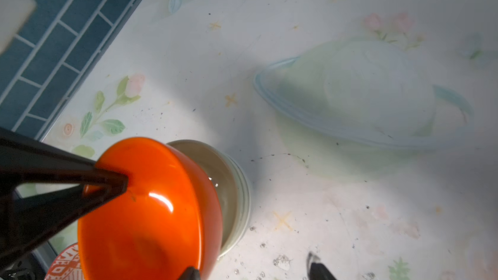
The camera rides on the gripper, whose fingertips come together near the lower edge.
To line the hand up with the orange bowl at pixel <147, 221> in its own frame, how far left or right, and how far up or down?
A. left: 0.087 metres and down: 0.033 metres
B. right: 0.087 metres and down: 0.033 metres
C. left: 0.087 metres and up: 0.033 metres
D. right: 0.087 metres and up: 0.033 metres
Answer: A
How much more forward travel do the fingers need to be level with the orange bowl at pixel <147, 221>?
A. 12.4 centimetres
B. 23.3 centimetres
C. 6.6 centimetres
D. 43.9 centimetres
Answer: C
